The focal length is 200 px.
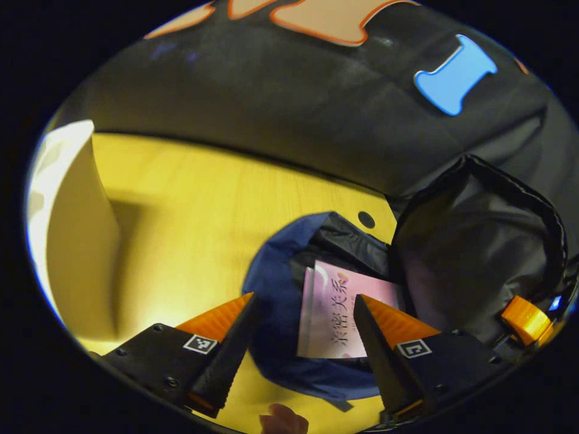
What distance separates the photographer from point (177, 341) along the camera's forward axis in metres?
0.067

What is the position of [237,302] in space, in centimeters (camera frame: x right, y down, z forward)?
(-4.4, 7.8, 13.9)

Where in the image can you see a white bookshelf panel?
(70, 229)

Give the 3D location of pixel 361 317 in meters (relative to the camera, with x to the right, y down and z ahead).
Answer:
(0.055, 0.092, 0.127)

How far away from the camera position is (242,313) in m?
0.121

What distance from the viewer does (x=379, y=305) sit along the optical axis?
12.3cm

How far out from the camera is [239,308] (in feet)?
0.424

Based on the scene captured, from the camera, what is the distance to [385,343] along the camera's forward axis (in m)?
0.075

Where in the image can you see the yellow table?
(184, 205)

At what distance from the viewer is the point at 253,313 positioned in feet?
0.456

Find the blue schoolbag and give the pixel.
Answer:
[271,283]

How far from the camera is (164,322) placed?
0.602 ft

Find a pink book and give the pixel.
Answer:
[329,313]

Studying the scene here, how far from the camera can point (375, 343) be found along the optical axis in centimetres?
8.5
